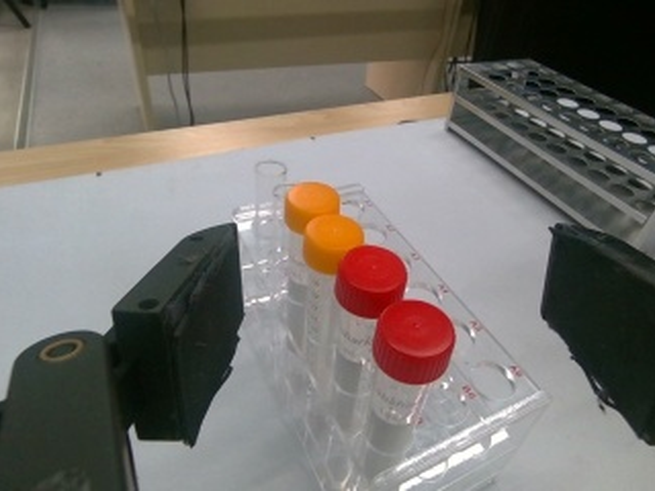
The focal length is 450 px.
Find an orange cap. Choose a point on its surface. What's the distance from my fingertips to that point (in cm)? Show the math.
Where the fingertips would meet: pixel (388, 270), depth ≈ 11.2 cm
Orange cap: pixel (334, 232), depth ≈ 14.9 cm
Forward = object depth - fingertip depth = 14.9 - 11.2 = 3.7 cm
Right of the fingertips ≈ -1.4 cm
Down from the fingertips ≈ -1.1 cm
Distance = √(forward² + right² + down²) = √(3.7² + (-1.4)² + (-1.1)²) = 4.1 cm
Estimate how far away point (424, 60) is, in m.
1.81
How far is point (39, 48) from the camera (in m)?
2.41
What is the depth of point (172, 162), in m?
0.39
